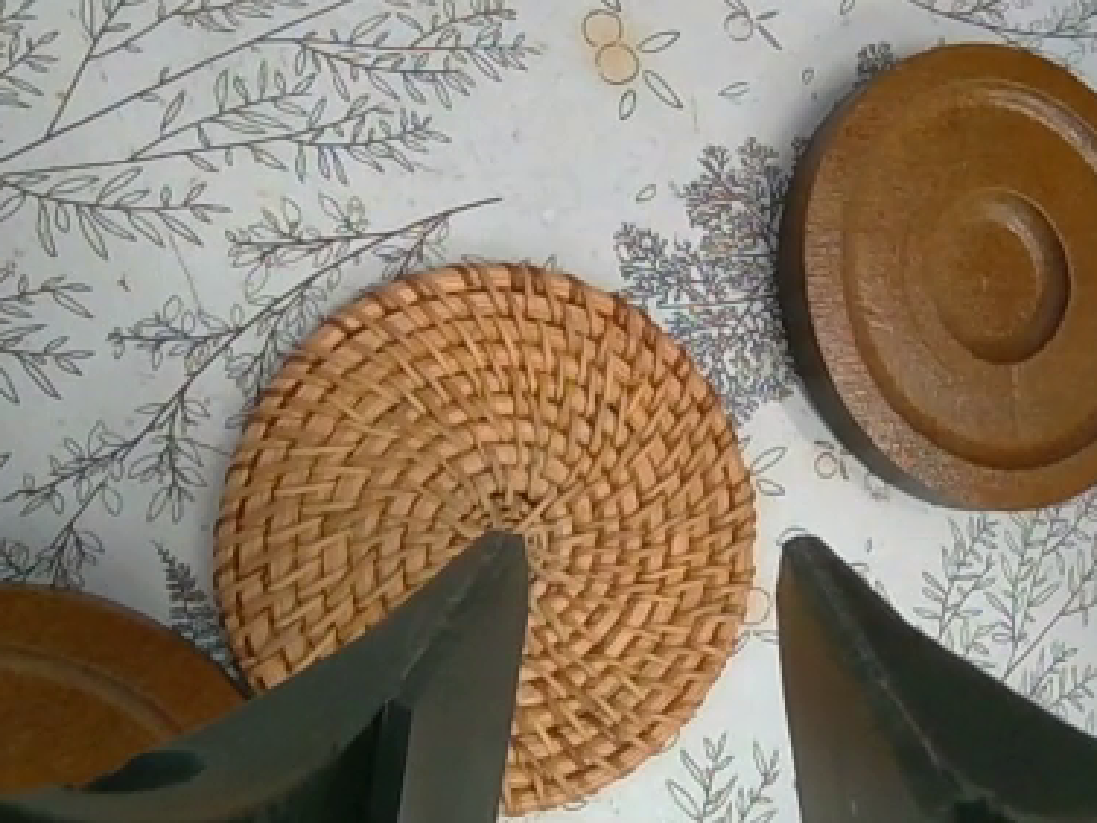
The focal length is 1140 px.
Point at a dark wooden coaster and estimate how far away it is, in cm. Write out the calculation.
Location: (975, 249)
Edge pixels: (980, 48), (980, 506)
Apparent size = 506 - 48 = 458 px
Actual size ~ 10.7 cm
Distance from the camera = focal length * actual size / apparent size = 1140 * 10.7 / 458 = 26.6 cm
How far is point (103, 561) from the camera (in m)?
0.200
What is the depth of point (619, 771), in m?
0.226
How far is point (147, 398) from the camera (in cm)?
20.4
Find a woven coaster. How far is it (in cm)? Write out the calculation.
Location: (477, 398)
Edge pixels: (258, 403), (733, 641)
Apparent size = sqrt((733 - 258)**2 + (641 - 403)**2) = 531 px
Actual size ~ 10.6 cm
Distance from the camera = focal length * actual size / apparent size = 1140 * 10.6 / 531 = 22.8 cm
